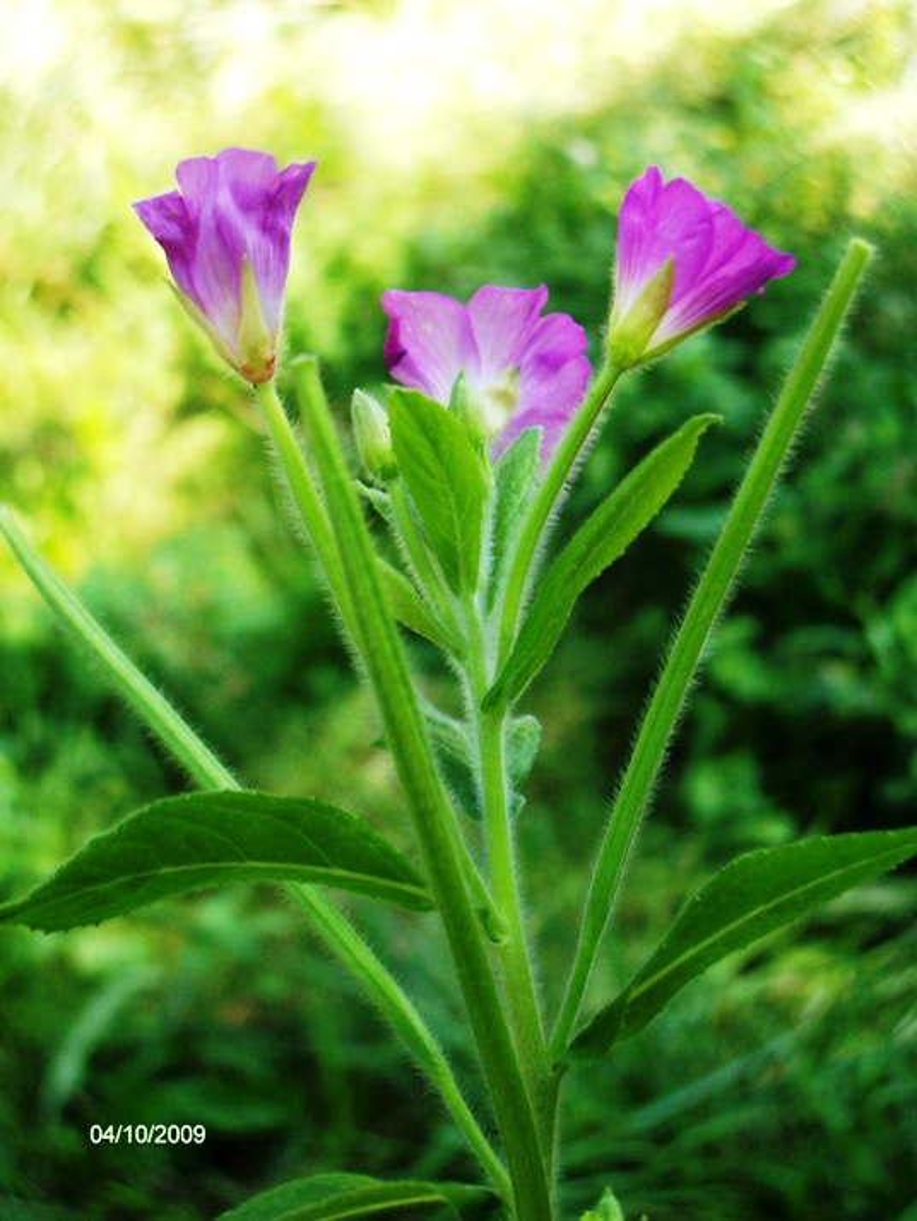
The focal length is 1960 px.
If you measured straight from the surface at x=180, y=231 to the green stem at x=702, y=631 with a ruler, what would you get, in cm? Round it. 6 cm
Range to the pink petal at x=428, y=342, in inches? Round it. 8 in
